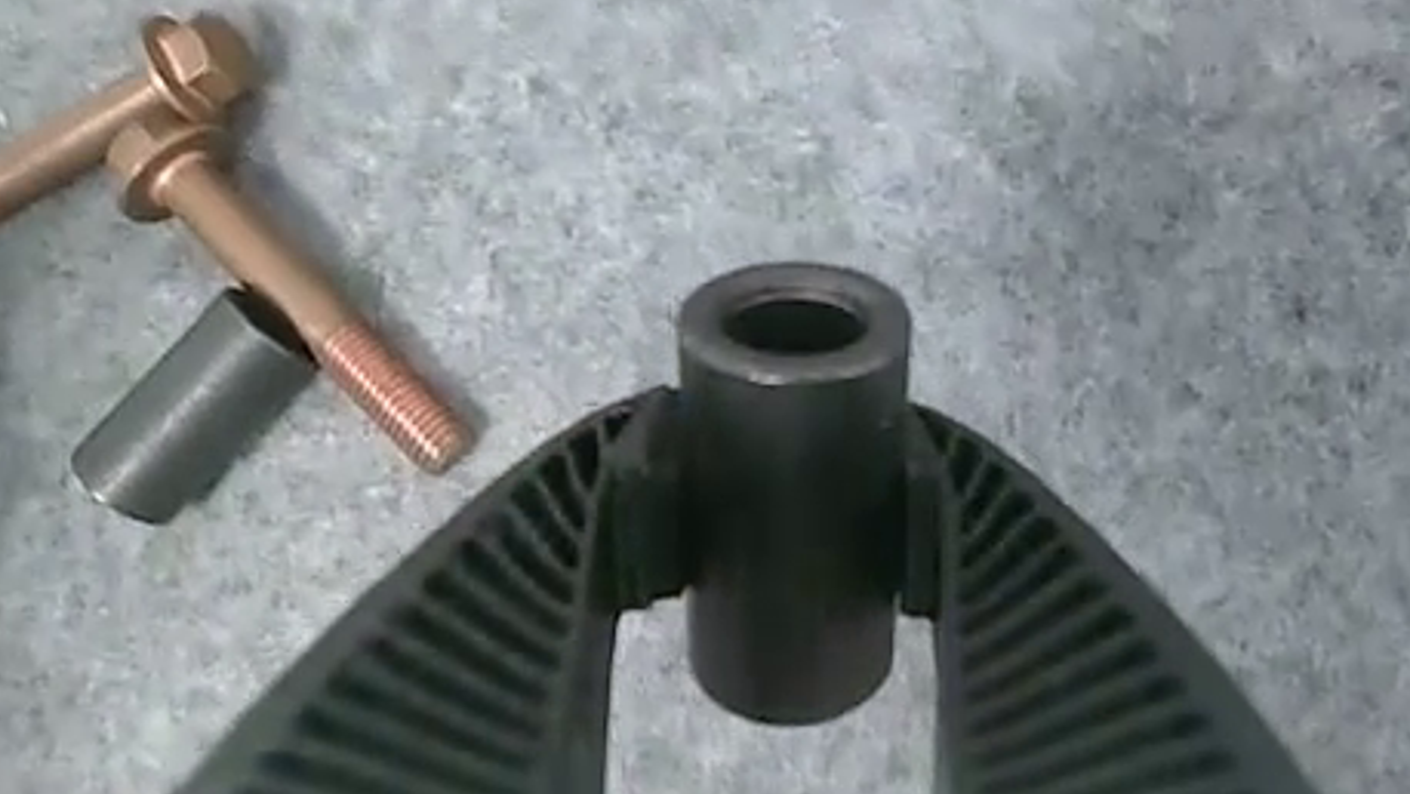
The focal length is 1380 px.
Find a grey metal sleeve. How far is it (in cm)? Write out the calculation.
Location: (232, 376)
Opposite edges: (149, 369), (241, 456)
Span in pixels = sqrt((241 - 149)^2 + (456 - 369)^2) = 127 px
Actual span: about 1.9 cm
Distance = focal length * actual span / span in pixels = 1380 * 1.9 / 127 = 20.6 cm
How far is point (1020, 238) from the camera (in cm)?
21.3
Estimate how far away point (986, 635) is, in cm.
9.9
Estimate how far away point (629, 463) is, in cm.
11.7
